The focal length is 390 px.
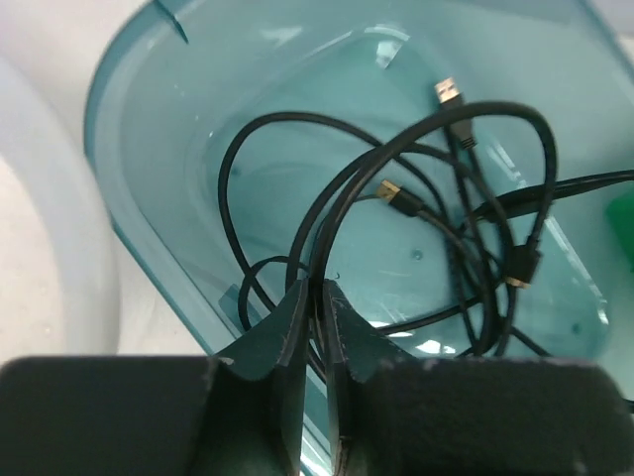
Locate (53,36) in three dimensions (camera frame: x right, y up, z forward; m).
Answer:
(-0.168, 0.131, 0.243)

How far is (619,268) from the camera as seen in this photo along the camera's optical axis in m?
0.275

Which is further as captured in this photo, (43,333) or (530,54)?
(530,54)

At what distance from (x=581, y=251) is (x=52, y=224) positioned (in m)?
0.310

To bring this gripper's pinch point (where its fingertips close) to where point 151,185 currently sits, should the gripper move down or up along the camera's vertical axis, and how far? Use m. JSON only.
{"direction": "up", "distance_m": 0.045}

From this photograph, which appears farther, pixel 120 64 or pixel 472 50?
pixel 472 50

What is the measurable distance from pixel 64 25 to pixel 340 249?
0.226 m

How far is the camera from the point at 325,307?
0.378ft

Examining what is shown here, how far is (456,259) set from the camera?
26.1 cm

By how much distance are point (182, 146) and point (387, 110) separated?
0.137 meters

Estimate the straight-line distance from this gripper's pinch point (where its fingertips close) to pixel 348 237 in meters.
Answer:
0.113

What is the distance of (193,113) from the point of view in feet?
0.681

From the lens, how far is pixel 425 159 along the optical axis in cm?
26.1

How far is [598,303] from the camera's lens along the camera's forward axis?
0.915ft

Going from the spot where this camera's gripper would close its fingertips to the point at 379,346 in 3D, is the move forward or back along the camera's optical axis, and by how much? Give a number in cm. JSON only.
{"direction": "back", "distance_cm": 6.5}

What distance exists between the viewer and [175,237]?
0.190 metres

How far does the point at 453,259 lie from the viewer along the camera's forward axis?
0.262 metres

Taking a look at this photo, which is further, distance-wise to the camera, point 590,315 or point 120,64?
point 590,315

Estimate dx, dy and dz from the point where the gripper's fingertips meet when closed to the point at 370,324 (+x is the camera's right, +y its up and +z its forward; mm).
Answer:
(15, -3, -51)

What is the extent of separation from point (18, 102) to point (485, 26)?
0.270 metres

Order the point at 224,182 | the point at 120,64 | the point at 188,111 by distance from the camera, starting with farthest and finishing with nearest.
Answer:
the point at 224,182
the point at 188,111
the point at 120,64

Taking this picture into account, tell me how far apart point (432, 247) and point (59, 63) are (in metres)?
0.268

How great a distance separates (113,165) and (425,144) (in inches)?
7.42

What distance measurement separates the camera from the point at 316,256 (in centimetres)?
13.7

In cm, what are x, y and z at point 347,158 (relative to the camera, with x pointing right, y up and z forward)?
(1.8, 5.6, 25.5)

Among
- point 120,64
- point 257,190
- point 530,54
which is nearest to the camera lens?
point 120,64

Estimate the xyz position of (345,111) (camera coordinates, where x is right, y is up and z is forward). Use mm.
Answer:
(17, 88, 258)
